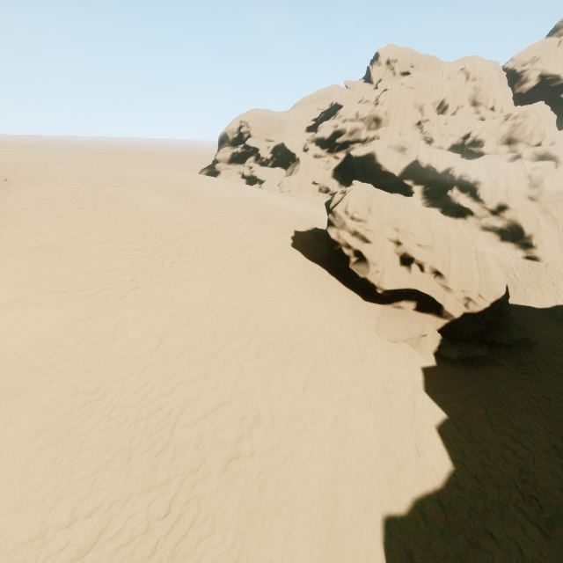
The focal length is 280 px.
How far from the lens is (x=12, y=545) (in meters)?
4.15

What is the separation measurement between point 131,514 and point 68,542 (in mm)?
862

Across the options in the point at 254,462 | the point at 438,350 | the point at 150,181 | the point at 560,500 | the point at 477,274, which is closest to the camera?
the point at 254,462

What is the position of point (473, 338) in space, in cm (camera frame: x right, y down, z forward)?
(862, 254, 1262)

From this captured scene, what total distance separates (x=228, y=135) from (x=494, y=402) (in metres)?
72.2

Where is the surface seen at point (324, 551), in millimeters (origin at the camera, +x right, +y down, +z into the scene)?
(767, 4845, 5059)

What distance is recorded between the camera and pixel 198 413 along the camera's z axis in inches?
251

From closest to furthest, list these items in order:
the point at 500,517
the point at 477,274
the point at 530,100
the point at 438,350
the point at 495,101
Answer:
the point at 500,517
the point at 438,350
the point at 477,274
the point at 495,101
the point at 530,100

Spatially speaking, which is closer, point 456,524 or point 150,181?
point 456,524

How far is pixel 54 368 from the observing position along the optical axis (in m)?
6.33

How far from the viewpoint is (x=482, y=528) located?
20.0 feet

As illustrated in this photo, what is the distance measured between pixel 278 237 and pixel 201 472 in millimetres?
13098

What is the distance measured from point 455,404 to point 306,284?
6.92 m

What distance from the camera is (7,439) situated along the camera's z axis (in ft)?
16.6

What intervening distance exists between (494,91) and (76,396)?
6611cm

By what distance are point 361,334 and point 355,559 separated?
6639 mm

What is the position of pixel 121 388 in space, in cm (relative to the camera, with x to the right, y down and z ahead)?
(-362, 242, 639)

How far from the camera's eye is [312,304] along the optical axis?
1141 centimetres

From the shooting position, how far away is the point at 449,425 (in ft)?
27.1

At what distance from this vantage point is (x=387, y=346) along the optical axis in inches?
417

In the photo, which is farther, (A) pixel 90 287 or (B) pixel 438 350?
(B) pixel 438 350

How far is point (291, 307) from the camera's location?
35.2ft
